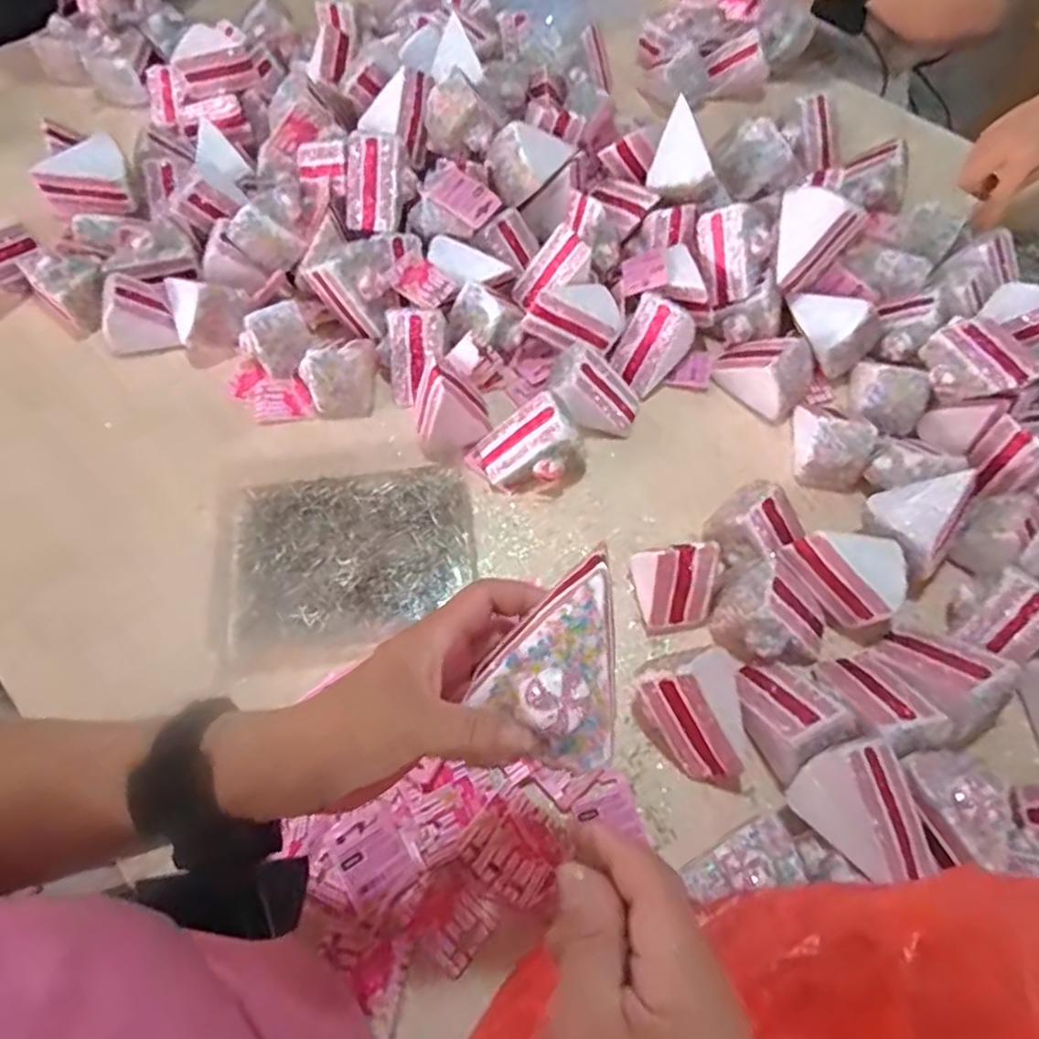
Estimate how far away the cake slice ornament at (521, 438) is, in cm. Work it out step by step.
Endpoints: (488, 484), (567, 417)
Real size ≈ 9.3 cm
Apparent size = √((567 − 488)² + (484 − 417)²) = 104 px
Focal length ≈ 700 px
Distance from the camera = focal length × real size ÷ apparent size = 700 × 9.3 ÷ 104 = 62.6 cm
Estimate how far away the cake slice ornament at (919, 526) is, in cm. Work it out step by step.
Endpoints: (919, 481), (919, 584)
Real size ≈ 8.7 cm
Apparent size = 584 − 481 = 103 px
Distance from the camera = focal length × real size ÷ apparent size = 700 × 8.7 ÷ 103 = 59.1 cm
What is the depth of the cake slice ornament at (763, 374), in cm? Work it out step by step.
Endpoints: (712, 379), (813, 379)
Real size ≈ 9.7 cm
Apparent size = 813 − 712 = 101 px
Distance from the camera = focal length × real size ÷ apparent size = 700 × 9.7 ÷ 101 = 67.2 cm
